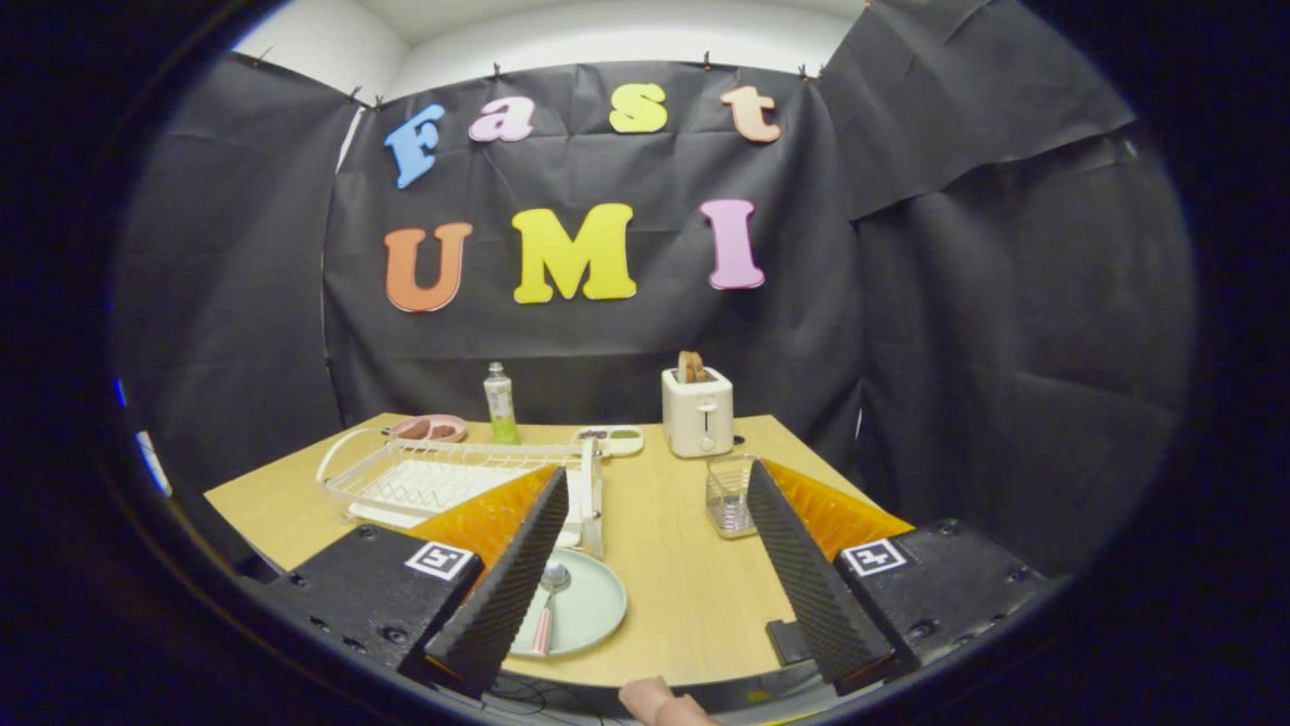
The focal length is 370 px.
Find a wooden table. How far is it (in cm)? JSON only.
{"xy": [683, 578], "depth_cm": 31.1}
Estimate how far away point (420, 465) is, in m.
0.54
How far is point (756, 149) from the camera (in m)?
1.05
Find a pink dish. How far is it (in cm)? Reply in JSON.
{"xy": [438, 428], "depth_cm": 74.7}
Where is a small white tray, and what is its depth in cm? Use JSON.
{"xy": [611, 440], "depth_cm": 76.1}
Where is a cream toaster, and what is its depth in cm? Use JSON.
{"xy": [697, 411], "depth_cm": 67.6}
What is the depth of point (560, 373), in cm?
100.2
